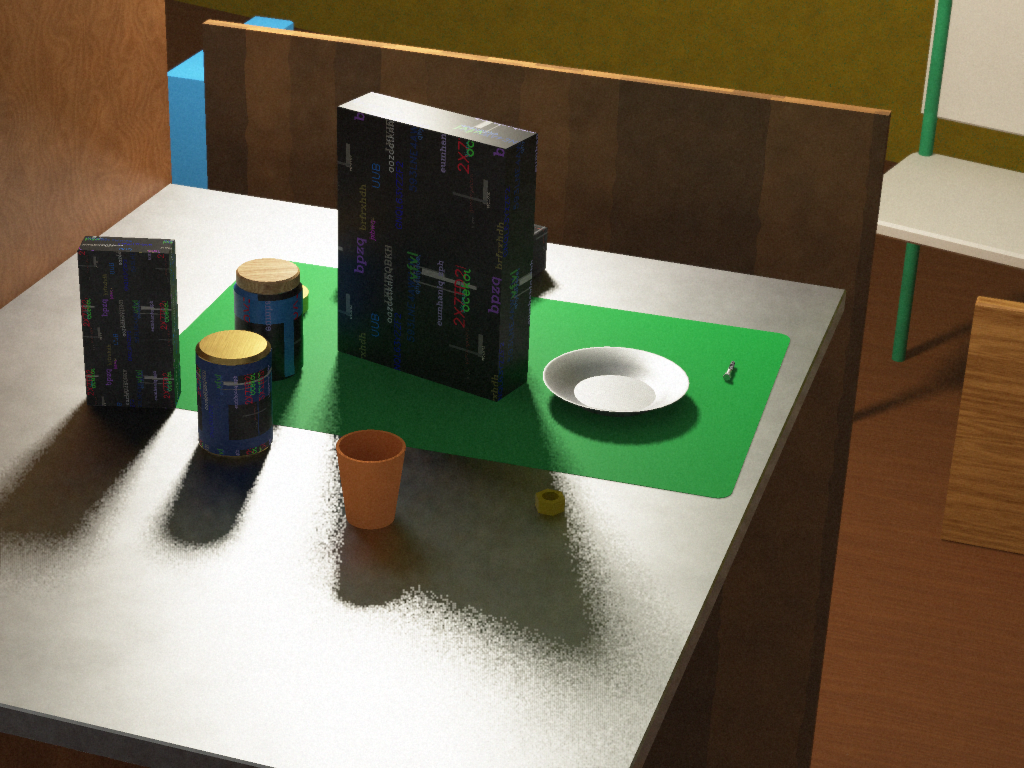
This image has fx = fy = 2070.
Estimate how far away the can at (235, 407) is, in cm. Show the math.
Actual span ≈ 12.7 cm
Opposite edges: (232, 330), (237, 458)
Span in the image = √((237 − 232)² + (458 − 330)²) = 128 px
Depth = focal length × actual span / span in the image = 2070 × 12.7 / 128 = 205.4 cm
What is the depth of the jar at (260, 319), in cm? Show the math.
Actual span ≈ 7.1 cm
Opposite edges: (234, 319), (302, 319)
Span in the image = 302 − 234 = 68 px
Depth = focal length × actual span / span in the image = 2070 × 7.1 / 68 = 216.1 cm
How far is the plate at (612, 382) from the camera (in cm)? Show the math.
Actual span ≈ 15.2 cm
Opposite edges: (545, 382), (688, 382)
Span in the image = 688 − 545 = 143 px
Depth = focal length × actual span / span in the image = 2070 × 15.2 / 143 = 220.0 cm
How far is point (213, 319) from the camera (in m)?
2.338
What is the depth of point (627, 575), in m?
1.880
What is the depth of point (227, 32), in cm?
274.3
